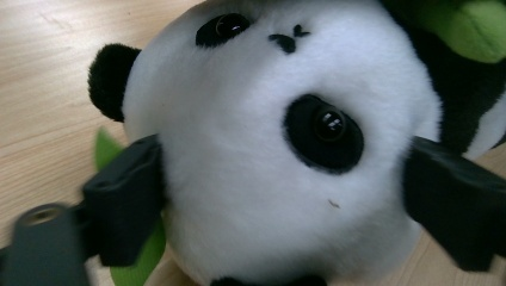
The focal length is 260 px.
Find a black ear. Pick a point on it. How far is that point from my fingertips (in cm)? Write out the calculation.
Where the fingertips would meet: pixel (275, 160), depth ≈ 11.4 cm
Black ear: pixel (116, 56), depth ≈ 11.4 cm
Ahead = object depth - fingertip depth = 11.4 - 11.4 = 0.0 cm
Right of the fingertips ≈ -7.0 cm
Down from the fingertips ≈ -4.6 cm
Distance = √(ahead² + right² + down²) = √(0.0² + (-7.0)² + (-4.6)²) = 8.4 cm
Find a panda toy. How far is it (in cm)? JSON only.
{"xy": [290, 92], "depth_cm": 7.2}
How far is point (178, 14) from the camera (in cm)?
25.5
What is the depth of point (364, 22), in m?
0.080
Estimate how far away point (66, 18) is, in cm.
21.6
